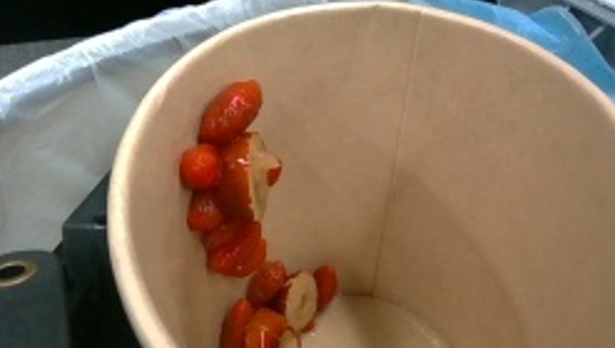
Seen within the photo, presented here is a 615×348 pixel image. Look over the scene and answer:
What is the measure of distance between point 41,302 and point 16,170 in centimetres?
11.7

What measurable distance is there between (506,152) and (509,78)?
0.58 inches

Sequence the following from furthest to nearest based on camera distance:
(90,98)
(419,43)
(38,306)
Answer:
(90,98), (419,43), (38,306)

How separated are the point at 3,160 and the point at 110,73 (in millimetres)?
41

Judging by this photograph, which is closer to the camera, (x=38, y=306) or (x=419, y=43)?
(x=38, y=306)

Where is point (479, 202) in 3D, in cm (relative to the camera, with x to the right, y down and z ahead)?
(3.7, 0.6, 11.6)

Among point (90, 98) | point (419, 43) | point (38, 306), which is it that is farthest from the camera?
point (90, 98)

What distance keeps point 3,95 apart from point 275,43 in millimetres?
95

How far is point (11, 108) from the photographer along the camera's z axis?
150 millimetres

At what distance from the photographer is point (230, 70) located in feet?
0.300

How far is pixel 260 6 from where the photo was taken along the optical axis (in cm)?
20.0

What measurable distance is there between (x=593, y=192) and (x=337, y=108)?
5.4 centimetres

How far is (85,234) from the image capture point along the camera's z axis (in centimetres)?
7.3

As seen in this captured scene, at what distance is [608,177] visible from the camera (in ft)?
0.261

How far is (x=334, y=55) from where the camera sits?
10.6cm

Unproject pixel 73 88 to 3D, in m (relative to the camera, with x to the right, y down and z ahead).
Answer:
(-0.072, -0.027, 0.166)

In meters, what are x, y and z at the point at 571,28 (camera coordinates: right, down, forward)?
(0.081, -0.044, 0.160)

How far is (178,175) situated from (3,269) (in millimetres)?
27

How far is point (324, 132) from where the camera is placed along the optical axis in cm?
12.1

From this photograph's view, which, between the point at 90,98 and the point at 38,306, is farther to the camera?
the point at 90,98

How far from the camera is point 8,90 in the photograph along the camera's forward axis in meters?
0.151

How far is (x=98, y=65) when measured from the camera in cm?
16.9
